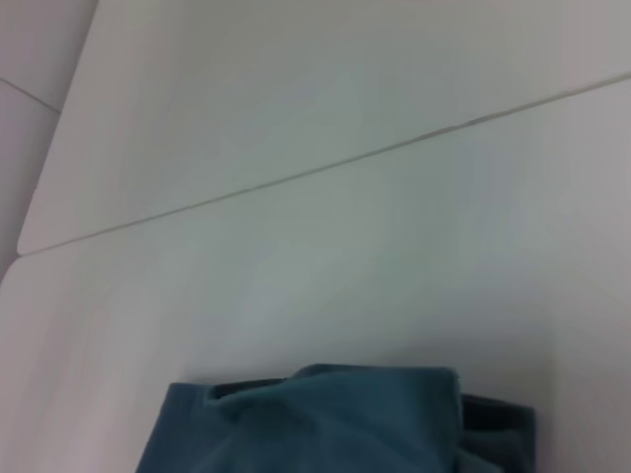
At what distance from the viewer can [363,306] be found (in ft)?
1.123

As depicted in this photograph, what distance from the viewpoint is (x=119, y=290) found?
0.520m

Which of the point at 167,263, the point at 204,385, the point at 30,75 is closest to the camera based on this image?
the point at 204,385

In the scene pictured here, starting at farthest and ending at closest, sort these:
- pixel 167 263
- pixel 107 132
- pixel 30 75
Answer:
pixel 30 75
pixel 107 132
pixel 167 263

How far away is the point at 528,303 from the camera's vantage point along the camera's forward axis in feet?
0.922

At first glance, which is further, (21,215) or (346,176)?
(21,215)

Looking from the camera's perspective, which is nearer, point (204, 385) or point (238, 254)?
point (204, 385)

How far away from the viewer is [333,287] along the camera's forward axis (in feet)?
1.190

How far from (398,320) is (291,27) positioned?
29.9cm

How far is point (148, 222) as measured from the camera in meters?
0.536

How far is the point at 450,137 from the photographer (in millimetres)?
351

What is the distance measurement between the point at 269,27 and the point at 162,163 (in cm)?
15.8

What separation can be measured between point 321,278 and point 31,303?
391mm

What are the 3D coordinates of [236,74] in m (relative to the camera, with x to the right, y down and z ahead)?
(-0.076, -0.148, 0.538)

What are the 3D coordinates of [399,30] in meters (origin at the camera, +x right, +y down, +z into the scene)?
(0.054, -0.146, 0.417)

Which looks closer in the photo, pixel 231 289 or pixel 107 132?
pixel 231 289

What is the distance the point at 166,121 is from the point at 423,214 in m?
0.340

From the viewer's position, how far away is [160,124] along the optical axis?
594 mm

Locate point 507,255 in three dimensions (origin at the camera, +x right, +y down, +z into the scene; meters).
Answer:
(0.092, 0.008, 0.298)

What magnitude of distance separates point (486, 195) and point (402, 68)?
12.6 cm

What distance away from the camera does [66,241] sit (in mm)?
625

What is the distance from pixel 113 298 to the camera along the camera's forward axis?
52.1cm

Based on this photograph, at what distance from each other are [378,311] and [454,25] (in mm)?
193
